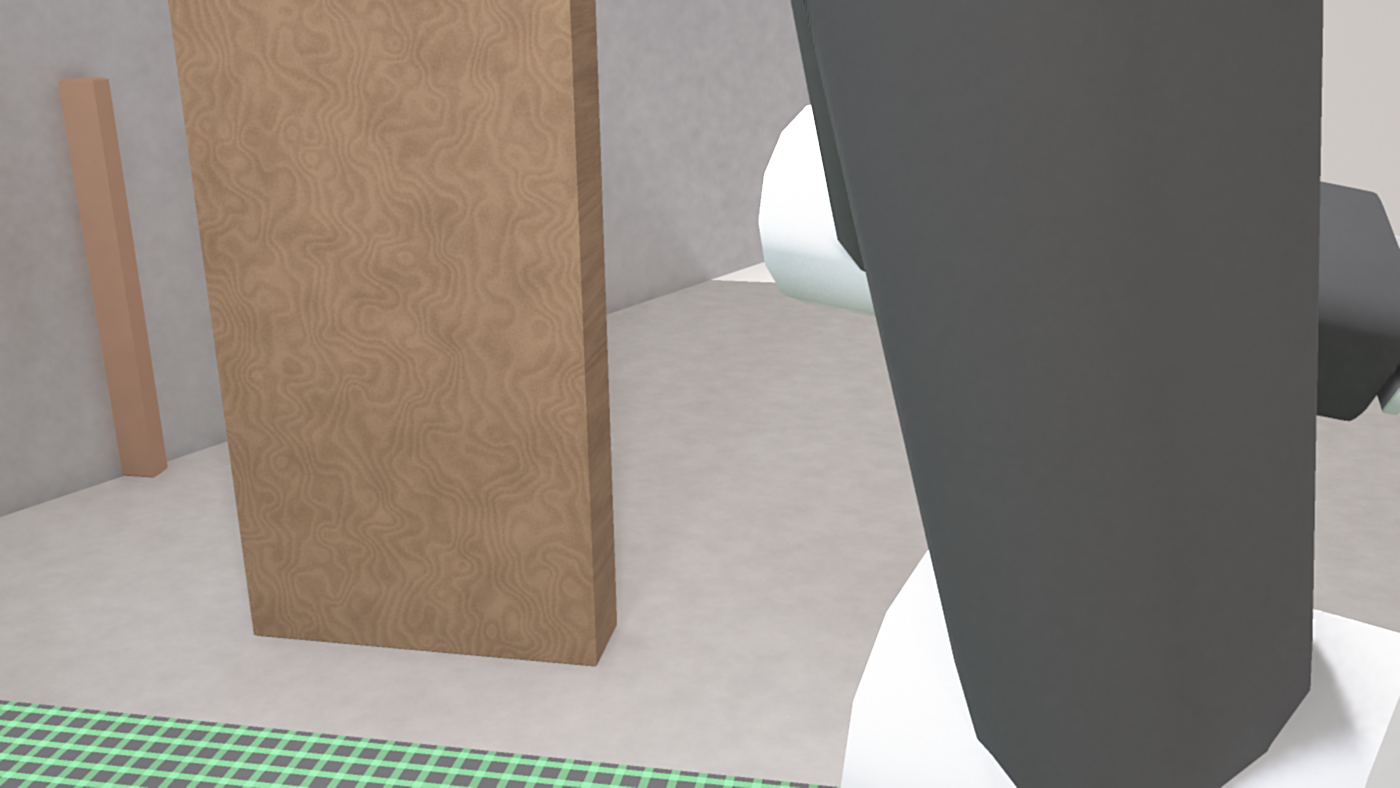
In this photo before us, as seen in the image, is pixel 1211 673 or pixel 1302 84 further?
pixel 1211 673

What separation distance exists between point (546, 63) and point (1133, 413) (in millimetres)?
1762

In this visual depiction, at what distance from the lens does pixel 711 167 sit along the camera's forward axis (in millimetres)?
4282

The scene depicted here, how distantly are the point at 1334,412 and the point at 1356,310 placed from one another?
1.85 inches

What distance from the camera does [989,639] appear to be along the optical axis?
21.4 cm

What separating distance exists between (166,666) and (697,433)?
1.31 metres

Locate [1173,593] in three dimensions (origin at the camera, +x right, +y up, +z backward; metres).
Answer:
(0.066, -0.028, -0.191)

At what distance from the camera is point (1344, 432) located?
10.114 ft

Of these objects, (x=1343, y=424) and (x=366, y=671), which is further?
(x=1343, y=424)

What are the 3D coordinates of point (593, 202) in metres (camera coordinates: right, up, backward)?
(-0.155, 0.279, -1.993)

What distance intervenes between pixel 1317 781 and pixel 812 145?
0.33m

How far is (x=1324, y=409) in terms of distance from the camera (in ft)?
1.65

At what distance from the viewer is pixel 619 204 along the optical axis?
3.98 meters

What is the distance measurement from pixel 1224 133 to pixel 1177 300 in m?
0.02

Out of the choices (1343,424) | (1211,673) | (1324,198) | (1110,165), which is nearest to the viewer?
(1110,165)

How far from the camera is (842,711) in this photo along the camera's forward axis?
6.684ft

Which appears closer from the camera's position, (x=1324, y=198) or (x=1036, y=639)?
(x=1036, y=639)

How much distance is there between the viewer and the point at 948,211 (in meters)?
0.16

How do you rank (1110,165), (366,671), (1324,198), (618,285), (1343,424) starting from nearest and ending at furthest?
(1110,165), (1324,198), (366,671), (1343,424), (618,285)

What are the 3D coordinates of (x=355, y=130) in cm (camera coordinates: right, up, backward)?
(-48.7, 37.3, -193.7)

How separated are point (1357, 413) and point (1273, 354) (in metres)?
0.37

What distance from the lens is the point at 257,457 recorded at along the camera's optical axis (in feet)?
7.05

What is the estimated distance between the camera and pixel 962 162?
0.15 m
